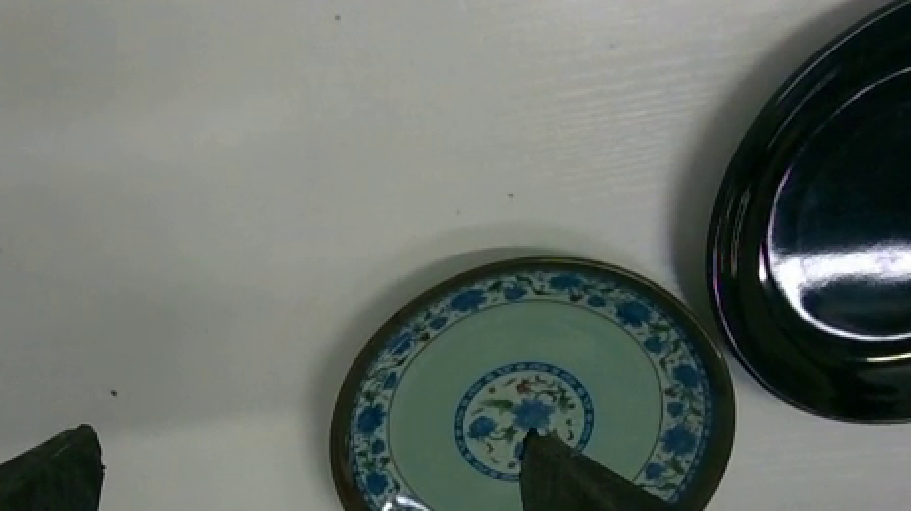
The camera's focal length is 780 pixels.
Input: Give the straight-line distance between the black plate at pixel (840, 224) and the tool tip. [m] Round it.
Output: Estimated at 0.22 m.
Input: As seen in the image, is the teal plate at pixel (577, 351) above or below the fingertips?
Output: The teal plate at pixel (577, 351) appears above the fingertips in the image.
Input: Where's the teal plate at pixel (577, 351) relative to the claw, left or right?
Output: Looks like right.
